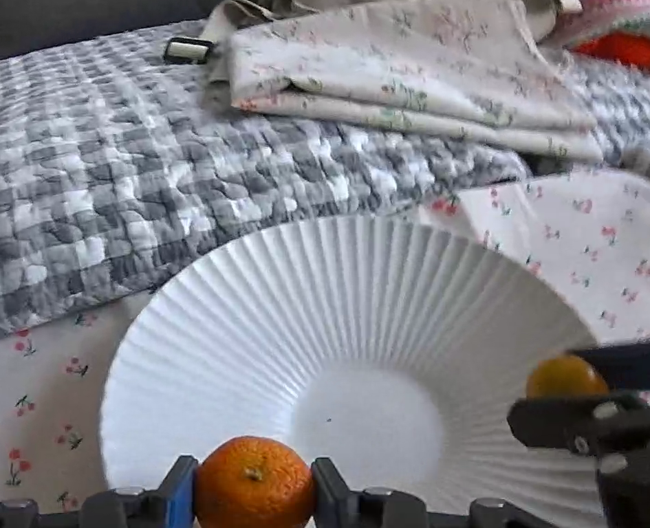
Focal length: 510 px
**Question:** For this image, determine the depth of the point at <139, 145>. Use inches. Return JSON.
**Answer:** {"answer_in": 12.1}

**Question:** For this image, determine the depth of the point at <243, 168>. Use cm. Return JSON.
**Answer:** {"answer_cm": 30.5}

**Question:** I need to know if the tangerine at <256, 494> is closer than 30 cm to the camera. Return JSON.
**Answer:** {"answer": true}

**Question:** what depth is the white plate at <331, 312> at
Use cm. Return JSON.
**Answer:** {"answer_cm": 24.7}

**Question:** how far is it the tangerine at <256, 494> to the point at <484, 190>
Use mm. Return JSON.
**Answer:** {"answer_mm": 265}

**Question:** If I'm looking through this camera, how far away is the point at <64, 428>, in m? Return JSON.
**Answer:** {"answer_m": 0.205}

